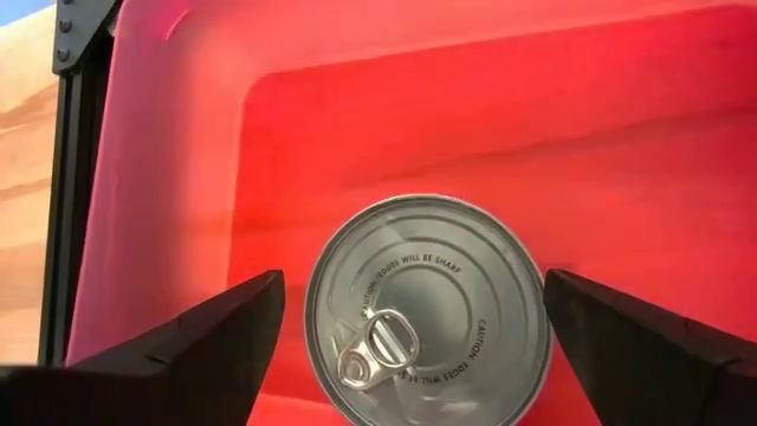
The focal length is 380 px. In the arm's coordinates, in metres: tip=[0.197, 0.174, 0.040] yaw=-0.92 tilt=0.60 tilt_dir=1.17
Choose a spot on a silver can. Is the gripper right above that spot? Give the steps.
Silver can: pixel (428, 310)
Where the gripper would land: (428, 282)
Gap right in the picture ≈ 0.000 m
Gap up in the picture ≈ -0.009 m
Picture right, in the arm's axes = (cos(yaw), sin(yaw)) = (cos(-0.92), sin(-0.92)) = (0.606, -0.796)
Picture up, in the arm's axes = (-sin(yaw), cos(yaw)) = (0.796, 0.606)
Move = gap right · picture right + gap up · picture up = 0.000 · (0.606, -0.796) + (-0.009) · (0.796, 0.606) = (-0.007, -0.005) m
New position = tip + move = (0.197, 0.174) + (-0.007, -0.005) = (0.190, 0.169) m
Length of the move = √((-0.007)² + (-0.005)²) = 0.009 m
Lined up (within 0.02 m)? 0.009 < 0.02, so yes
